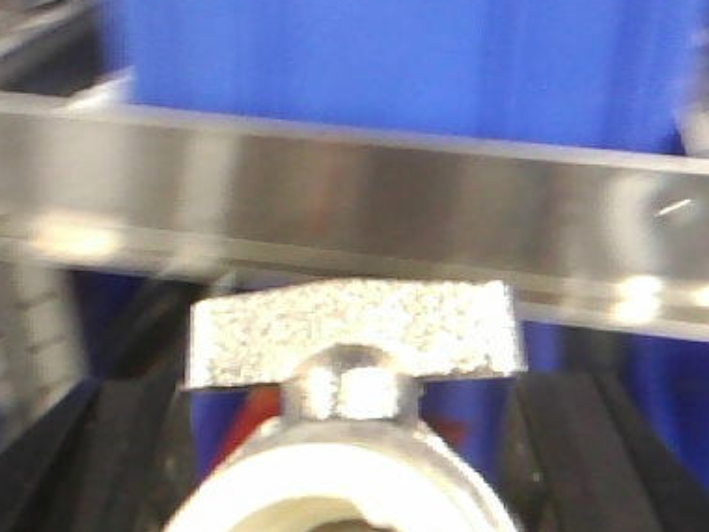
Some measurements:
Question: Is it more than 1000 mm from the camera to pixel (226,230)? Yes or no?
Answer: No

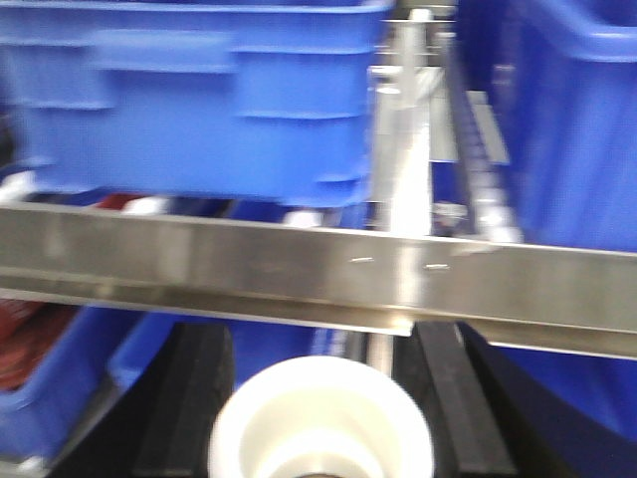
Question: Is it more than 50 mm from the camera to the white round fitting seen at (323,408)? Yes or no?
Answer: Yes

